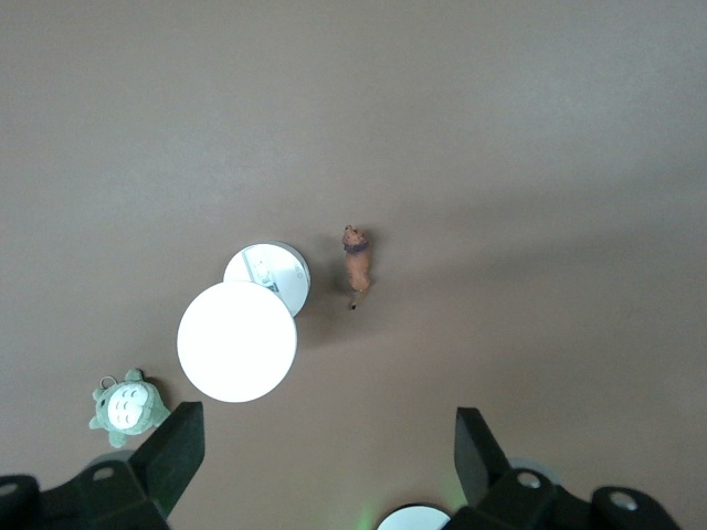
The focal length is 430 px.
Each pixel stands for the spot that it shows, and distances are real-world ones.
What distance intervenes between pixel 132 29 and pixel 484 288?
1.965 ft

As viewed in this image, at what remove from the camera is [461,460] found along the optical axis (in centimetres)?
14.3

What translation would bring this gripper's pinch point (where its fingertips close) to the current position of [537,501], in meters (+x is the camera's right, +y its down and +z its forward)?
(0.051, -0.009, -0.068)

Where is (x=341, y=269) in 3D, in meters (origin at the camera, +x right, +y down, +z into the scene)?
(-0.022, 0.000, 0.626)

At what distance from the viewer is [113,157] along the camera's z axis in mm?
589

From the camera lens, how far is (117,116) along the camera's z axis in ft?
1.898

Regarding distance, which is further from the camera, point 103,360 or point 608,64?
point 103,360

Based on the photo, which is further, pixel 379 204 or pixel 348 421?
pixel 348 421

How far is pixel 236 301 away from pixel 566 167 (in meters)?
0.484

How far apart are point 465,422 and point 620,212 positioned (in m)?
0.604

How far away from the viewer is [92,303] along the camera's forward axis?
0.630 metres

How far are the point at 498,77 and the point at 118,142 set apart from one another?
527mm

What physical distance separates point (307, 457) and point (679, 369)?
1.981ft

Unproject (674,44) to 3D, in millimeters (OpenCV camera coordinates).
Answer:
(425, -301, 570)

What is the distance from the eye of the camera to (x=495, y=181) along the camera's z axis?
0.603 metres

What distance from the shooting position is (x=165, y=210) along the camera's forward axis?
605 mm

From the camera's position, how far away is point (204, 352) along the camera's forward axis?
41.3cm

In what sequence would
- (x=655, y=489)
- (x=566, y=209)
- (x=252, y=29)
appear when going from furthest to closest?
1. (x=655, y=489)
2. (x=566, y=209)
3. (x=252, y=29)

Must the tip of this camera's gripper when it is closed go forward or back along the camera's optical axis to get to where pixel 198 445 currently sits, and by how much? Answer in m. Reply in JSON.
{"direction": "back", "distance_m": 0.019}

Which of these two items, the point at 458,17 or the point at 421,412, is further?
the point at 421,412

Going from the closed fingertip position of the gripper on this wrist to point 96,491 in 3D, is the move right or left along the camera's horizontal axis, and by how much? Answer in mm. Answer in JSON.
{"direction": "left", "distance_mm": 51}

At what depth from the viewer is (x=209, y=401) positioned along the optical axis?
666 millimetres

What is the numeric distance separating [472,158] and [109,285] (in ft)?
1.819

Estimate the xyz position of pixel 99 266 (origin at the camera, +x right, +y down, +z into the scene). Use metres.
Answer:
(-0.374, -0.005, 0.619)

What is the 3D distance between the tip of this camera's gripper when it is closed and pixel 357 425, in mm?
545

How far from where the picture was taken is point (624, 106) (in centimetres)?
58.5

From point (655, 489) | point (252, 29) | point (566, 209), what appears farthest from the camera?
point (655, 489)
